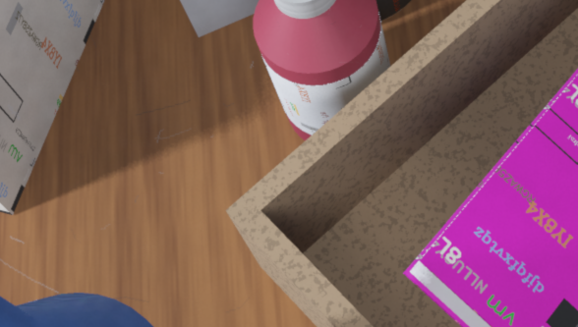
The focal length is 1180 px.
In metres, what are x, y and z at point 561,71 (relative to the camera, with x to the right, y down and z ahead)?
(0.140, -0.047, 0.604)

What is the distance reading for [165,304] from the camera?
0.594 m

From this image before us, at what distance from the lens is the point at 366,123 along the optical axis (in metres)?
0.536

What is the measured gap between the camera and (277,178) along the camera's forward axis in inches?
20.78

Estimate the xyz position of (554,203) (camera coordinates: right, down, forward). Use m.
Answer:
(0.108, 0.016, 0.478)

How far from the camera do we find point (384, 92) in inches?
21.09

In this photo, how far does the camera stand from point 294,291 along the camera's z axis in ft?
1.755

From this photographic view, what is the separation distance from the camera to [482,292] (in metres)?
0.457

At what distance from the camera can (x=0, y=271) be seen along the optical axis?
24.36 inches

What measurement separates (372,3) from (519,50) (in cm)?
10.0

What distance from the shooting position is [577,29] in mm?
612

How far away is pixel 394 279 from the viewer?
57.4 centimetres

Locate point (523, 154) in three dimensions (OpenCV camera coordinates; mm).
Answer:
(96, -4, 482)
